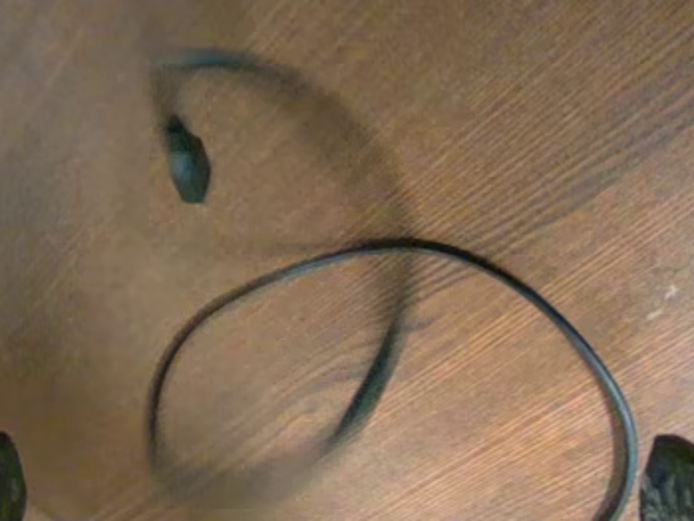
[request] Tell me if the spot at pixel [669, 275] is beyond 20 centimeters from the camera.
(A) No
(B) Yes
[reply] B
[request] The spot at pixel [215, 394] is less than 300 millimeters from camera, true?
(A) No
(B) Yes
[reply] A
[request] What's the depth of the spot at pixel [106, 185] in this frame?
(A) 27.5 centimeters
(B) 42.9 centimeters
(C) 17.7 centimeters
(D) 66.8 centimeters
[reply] B
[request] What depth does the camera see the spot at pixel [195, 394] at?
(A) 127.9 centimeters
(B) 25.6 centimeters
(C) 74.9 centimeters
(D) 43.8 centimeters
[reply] D
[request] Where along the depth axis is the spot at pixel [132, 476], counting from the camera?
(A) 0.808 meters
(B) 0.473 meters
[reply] B
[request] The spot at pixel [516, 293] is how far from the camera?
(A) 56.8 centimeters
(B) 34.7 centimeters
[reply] B
